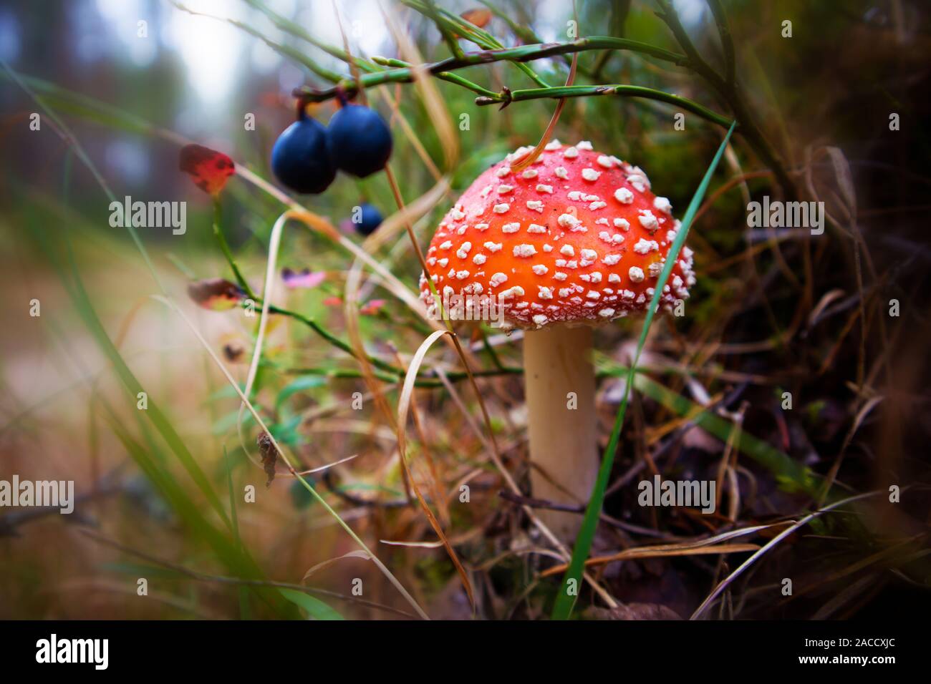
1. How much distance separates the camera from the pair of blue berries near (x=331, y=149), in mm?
The depth is 86 millimetres.
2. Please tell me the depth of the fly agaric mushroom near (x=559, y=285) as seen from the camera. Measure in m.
I'd estimate 0.100 metres.
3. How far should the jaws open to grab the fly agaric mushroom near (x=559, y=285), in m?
About 0.047 metres.
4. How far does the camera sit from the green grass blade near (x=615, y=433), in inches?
Close to 3.2 inches.
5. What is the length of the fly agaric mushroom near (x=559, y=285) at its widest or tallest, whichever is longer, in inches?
I make the fly agaric mushroom near (x=559, y=285) about 2.7 inches.
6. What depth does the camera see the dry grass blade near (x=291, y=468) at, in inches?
I'd estimate 3.7 inches.
